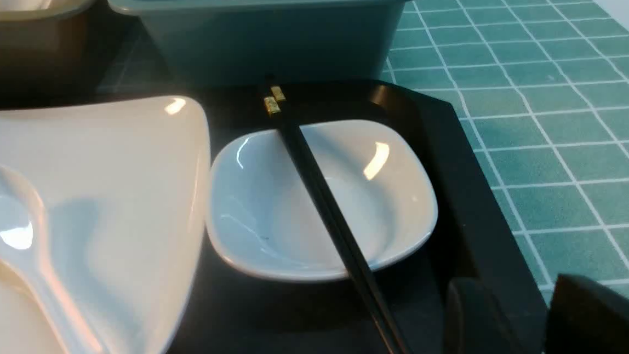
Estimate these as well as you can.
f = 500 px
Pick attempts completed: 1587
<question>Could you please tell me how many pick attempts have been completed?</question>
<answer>1587 pick attempts have been completed.</answer>
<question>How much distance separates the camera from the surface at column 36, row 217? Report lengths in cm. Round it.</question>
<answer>30 cm</answer>
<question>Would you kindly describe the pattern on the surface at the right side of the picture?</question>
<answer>It has a grid of pale lines on a green-teal background.</answer>
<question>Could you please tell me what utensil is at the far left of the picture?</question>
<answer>A white spoon</answer>
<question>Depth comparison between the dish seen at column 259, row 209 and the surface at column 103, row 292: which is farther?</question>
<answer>the dish seen at column 259, row 209</answer>
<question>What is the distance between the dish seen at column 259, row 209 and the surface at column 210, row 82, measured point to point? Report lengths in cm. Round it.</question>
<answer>15 cm</answer>
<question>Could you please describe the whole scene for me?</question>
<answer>A black tray holds a small white dish with dark chopsticks resting across it, next to a larger white plate with a white spoon. A teal container stands behind the dish, and a green surface with pale grid lines is on the right. Dark gripper fingers are visible at the bottom right.</answer>
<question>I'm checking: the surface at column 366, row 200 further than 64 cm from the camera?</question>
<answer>no</answer>
